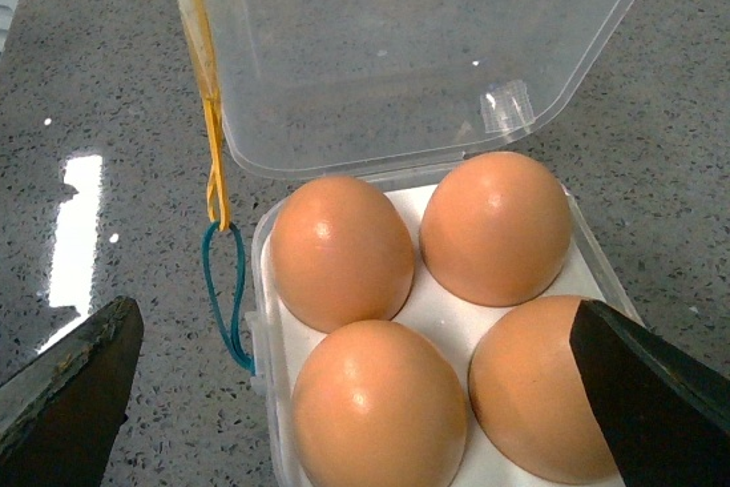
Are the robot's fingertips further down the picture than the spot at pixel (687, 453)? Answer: no
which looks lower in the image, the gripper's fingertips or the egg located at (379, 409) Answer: the egg located at (379, 409)
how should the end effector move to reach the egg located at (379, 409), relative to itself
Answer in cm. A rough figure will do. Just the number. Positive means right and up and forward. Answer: [1, -3, 0]
